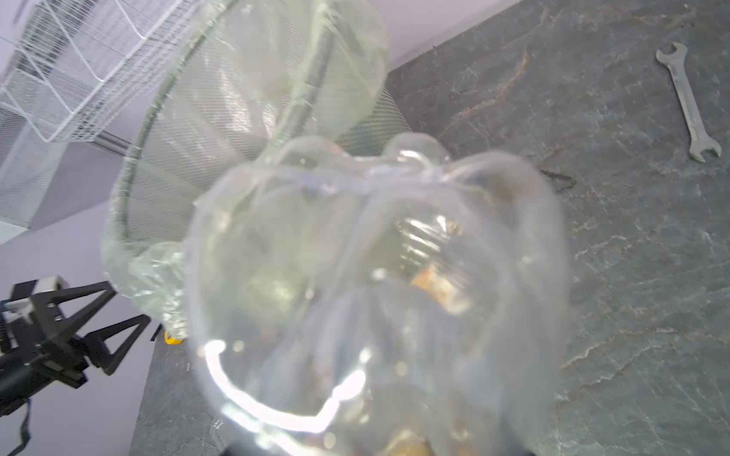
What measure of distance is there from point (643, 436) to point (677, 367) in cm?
6.1

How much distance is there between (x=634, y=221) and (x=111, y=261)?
1.490 ft

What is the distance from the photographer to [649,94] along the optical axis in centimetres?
30.0

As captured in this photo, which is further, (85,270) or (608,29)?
(85,270)

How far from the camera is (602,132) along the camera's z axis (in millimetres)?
316

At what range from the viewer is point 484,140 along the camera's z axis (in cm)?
39.4

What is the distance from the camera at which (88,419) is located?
25.02 inches

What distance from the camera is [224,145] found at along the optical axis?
0.355 meters

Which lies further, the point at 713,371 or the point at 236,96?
the point at 236,96

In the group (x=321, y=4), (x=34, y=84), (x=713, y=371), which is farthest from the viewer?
(x=34, y=84)

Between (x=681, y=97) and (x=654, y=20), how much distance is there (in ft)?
0.358

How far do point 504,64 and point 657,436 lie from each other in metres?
0.425

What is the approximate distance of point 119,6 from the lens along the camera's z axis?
0.473 m

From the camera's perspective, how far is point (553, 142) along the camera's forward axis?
34.3 cm

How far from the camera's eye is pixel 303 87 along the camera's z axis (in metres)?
0.156

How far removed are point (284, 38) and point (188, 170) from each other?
172 mm

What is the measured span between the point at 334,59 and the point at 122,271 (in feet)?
0.641

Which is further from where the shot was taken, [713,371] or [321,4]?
[713,371]

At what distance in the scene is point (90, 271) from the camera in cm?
70.0

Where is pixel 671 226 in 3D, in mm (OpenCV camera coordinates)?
(291, -1, 263)

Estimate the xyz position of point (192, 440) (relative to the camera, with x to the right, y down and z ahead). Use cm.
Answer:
(-30.9, 35.5, 55.6)

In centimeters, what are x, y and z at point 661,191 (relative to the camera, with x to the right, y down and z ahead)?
(29.4, -3.4, 27.4)

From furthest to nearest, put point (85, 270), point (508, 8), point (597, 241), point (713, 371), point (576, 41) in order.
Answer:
point (85, 270) > point (508, 8) > point (576, 41) > point (597, 241) > point (713, 371)
